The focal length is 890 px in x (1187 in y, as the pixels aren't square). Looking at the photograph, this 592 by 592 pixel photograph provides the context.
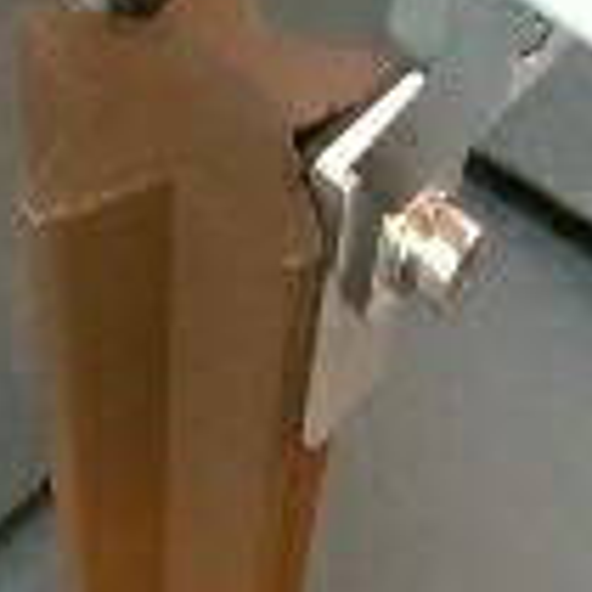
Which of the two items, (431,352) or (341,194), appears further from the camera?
(431,352)

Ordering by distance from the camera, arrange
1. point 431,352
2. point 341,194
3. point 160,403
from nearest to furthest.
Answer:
point 341,194, point 160,403, point 431,352

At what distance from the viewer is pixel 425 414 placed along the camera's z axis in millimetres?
233

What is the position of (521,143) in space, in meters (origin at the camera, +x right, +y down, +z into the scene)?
(0.066, -0.033, 0.280)

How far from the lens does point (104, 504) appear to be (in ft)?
0.475

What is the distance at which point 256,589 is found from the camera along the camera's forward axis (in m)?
0.150

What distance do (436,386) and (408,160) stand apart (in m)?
0.127

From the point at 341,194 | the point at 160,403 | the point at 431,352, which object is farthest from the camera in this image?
the point at 431,352

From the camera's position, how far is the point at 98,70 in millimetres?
131

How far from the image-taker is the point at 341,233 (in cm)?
11.7

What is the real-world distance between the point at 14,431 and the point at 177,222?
0.091 m

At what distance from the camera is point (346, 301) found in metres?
0.123

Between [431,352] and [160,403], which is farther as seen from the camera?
[431,352]

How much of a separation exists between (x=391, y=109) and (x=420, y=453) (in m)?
0.119

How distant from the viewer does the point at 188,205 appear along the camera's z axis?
0.393ft

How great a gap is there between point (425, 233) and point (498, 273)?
15.4cm

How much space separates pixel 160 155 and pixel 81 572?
0.063 m

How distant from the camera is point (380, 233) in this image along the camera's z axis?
121 millimetres

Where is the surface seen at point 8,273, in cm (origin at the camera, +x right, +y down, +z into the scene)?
(-6.5, -0.4, 19.8)

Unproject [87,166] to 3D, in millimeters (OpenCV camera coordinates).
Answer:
(-28, -13, 119)

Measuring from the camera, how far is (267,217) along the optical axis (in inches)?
4.63
